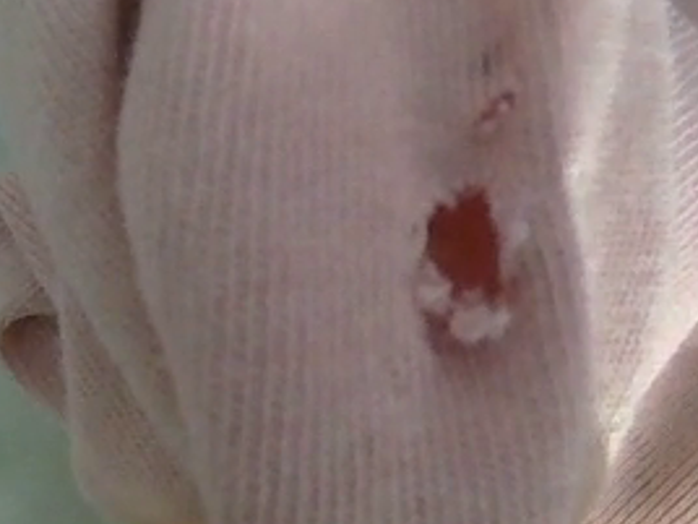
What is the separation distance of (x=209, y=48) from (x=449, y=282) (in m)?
0.020

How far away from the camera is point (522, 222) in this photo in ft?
0.203

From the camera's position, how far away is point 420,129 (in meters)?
0.063

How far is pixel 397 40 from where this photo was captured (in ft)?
0.209

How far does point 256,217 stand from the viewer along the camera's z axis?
60 mm

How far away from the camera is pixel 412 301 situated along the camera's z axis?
0.199 feet

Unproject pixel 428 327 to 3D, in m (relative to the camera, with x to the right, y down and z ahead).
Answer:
(0.005, 0.004, 0.060)

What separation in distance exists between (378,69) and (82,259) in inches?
0.90

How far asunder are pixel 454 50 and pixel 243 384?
0.024 m

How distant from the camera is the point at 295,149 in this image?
61 millimetres

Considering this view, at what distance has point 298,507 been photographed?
5.7cm

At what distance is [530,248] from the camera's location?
0.202 ft

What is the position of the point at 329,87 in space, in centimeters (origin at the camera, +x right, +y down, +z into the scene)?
(-0.1, -1.1, 6.2)

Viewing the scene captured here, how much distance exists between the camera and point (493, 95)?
0.208 ft

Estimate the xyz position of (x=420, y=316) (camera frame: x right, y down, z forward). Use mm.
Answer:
(4, 3, 60)
